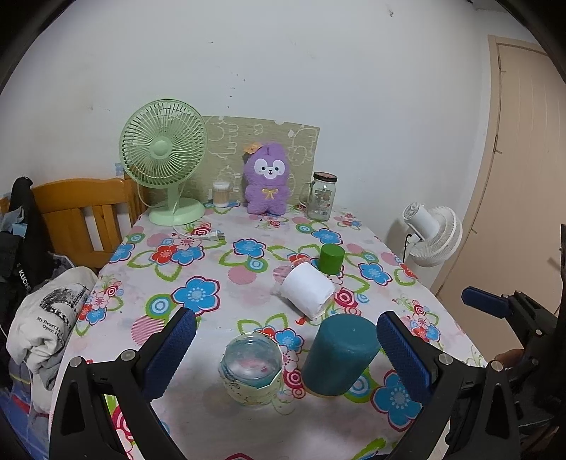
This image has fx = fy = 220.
Operator: If the picture were reflected across its vertical centre line, is the teal cup located at (x=337, y=355) then to the right or left of the green desk fan located at (x=164, y=160)?
Robot: left
Operator: Putting the small green cup located at (x=331, y=259) into the spot the white floor fan located at (x=433, y=235) currently occupies means moving it which way in the image, right or left?
Robot: right
Operator: Tap the green desk fan located at (x=164, y=160) on its side nearest the purple plush. Does it scoot right or left as the camera sees it?
Robot: left
Operator: Would the white floor fan located at (x=433, y=235) sit on the right once the photo is rotated through 180 degrees?
Robot: no
Operator: Rotating the picture 90 degrees counterclockwise, which would sit farther right, the purple plush or the teal cup located at (x=337, y=355)?
Robot: the teal cup
